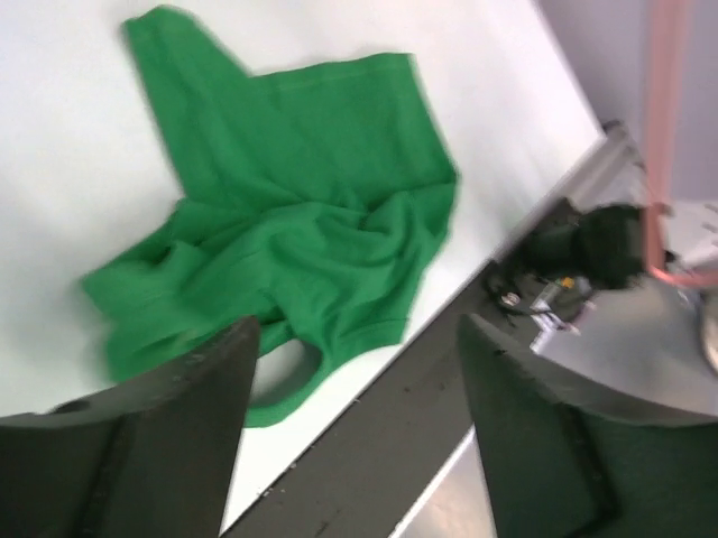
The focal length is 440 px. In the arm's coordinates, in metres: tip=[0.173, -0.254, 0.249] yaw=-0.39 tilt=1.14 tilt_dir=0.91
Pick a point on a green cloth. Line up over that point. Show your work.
Green cloth: pixel (315, 170)
Where the gripper would land: (217, 342)
Error right in the image: about 0.075 m
Error up in the image: about 0.154 m
Image right, in the arm's axes = (cos(yaw), sin(yaw)) = (cos(-0.39), sin(-0.39)) = (0.925, -0.380)
Image up, in the arm's axes = (-sin(yaw), cos(yaw)) = (0.380, 0.925)
Move = error right * image right + error up * image up = 0.075 * (0.925, -0.380) + 0.154 * (0.380, 0.925) = (0.128, 0.114) m
New position = tip + move = (0.173, -0.254) + (0.128, 0.114) = (0.301, -0.140) m
Length of the move = sqrt(0.128^2 + 0.114^2) = 0.171 m
Lined up already (within 0.02 m)? 0.171 >= 0.02, so no
